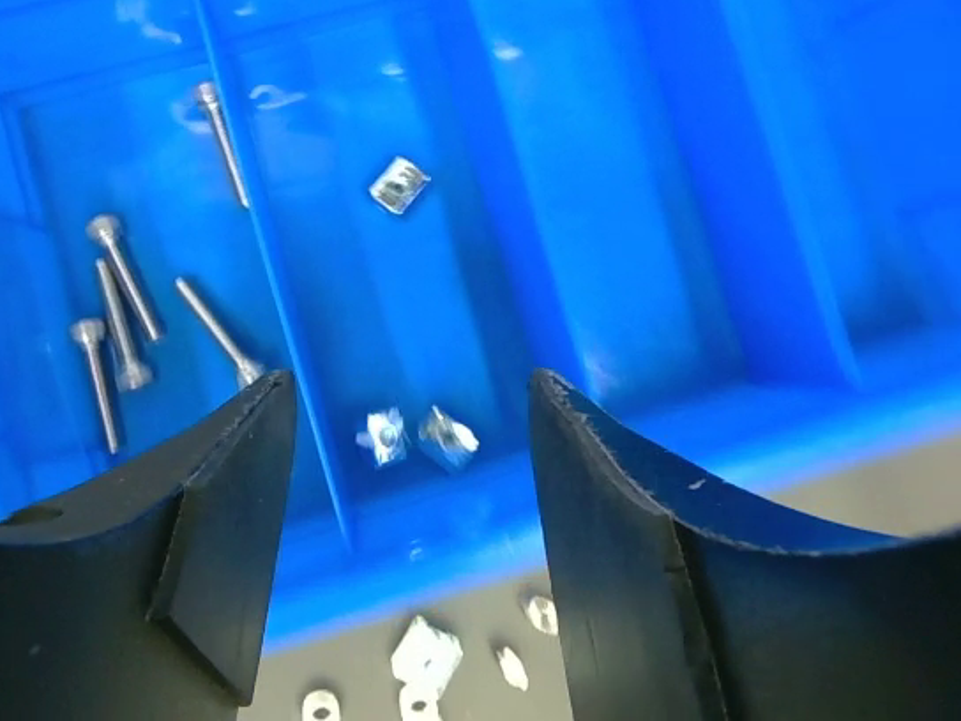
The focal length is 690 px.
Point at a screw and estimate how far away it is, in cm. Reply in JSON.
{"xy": [103, 227], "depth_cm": 24.9}
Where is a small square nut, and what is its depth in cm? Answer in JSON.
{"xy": [401, 181], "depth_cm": 26.2}
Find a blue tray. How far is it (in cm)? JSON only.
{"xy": [672, 89], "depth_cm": 26.6}
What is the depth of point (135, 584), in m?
0.066
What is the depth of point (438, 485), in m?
0.254
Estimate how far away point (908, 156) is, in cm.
25.9
